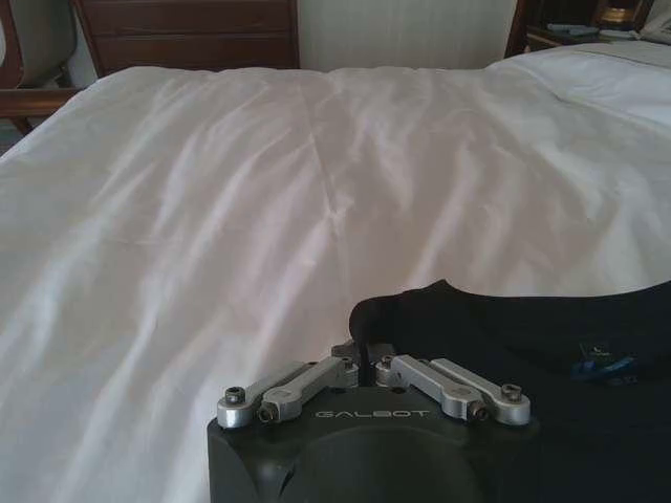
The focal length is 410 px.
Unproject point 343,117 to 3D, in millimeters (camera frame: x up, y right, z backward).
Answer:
(261, 12, -772)

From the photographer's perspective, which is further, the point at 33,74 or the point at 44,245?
the point at 33,74

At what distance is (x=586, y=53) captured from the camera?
0.99m

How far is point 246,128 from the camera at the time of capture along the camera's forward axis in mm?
704

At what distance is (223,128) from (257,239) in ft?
1.13

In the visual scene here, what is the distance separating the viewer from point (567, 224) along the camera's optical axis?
0.49 m

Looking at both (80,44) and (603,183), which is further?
(80,44)

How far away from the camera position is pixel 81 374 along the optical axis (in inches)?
12.43

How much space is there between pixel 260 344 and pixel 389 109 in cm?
61.3

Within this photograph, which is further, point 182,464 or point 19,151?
point 19,151

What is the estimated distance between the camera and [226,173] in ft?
1.90

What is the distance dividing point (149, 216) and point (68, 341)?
19.8 cm

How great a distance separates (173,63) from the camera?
227.7 cm

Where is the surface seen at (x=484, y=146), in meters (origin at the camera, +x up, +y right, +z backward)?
(0.184, 0.244, -0.680)

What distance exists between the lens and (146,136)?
2.265 feet

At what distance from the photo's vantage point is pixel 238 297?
15.08 inches

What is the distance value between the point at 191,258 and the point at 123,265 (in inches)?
2.69
